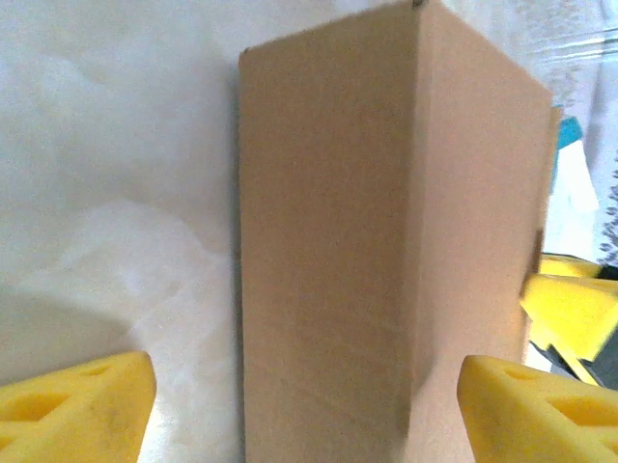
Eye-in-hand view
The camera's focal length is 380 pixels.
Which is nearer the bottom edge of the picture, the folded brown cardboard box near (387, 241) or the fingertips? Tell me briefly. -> The fingertips are nearer the bottom of the picture than the folded brown cardboard box near (387, 241).
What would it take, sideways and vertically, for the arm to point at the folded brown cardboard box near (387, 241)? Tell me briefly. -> Approximately 17 mm to the right and 36 mm up.
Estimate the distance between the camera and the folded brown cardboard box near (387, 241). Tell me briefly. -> Depth: 78 mm.
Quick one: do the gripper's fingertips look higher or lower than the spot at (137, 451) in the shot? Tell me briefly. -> In the shot, the gripper's fingertips appear higher than the spot at (137, 451).
